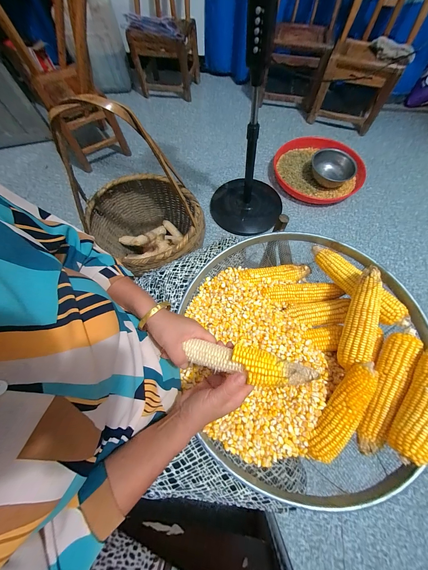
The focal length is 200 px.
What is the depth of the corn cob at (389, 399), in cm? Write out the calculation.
Endpoints: (409, 333), (362, 453)
Real size ~ 24.1 cm
Apparent size = sqrt((409 - 362)**2 + (453 - 333)**2) = 129 px
Depth = focal length * real size / apparent size = 200 * 24.1 / 129 = 37.4 cm
